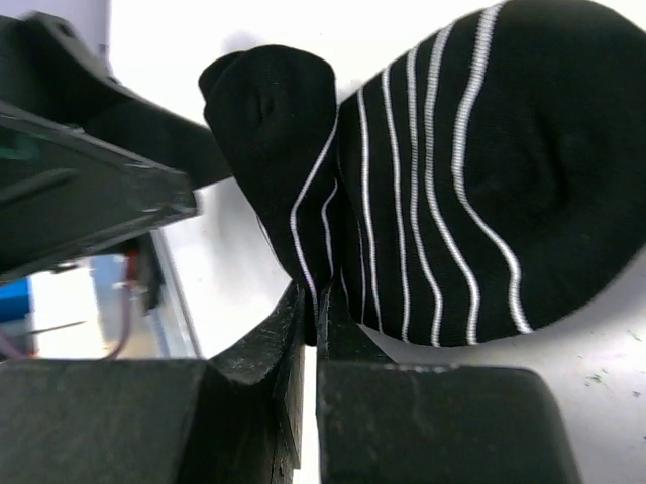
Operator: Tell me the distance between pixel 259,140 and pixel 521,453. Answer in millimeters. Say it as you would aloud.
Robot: one hundred sixteen millimetres
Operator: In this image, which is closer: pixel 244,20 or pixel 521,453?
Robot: pixel 521,453
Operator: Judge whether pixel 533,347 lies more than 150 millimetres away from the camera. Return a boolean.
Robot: false
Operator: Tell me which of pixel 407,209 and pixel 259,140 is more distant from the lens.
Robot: pixel 259,140
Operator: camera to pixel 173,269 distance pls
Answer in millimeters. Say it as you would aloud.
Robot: three hundred thirty-three millimetres
